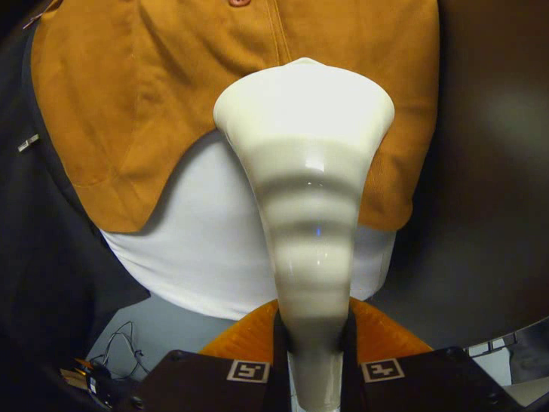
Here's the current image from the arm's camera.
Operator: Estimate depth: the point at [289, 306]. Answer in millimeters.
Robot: 109 mm.
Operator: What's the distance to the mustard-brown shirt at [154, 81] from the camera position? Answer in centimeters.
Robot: 13.9 cm.
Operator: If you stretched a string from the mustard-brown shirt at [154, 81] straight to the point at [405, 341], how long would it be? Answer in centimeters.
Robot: 22.8 cm.
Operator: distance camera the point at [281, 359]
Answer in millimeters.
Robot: 81 mm.
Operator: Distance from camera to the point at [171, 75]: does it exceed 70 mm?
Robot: Yep.
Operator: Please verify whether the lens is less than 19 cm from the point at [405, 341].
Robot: Yep.
